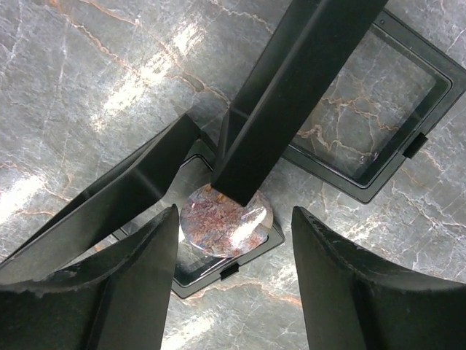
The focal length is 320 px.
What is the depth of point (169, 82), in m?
0.14
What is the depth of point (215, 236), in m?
0.15
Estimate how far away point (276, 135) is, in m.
0.07
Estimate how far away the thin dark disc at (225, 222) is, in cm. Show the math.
True size ~ 4.2 cm
Edge pixels: (181, 215), (269, 229)
Apparent size = sqrt((269 - 181)**2 + (229 - 215)**2) = 89 px
Distance = focal length * true size / apparent size = 320 * 4.2 / 89 = 15.1 cm
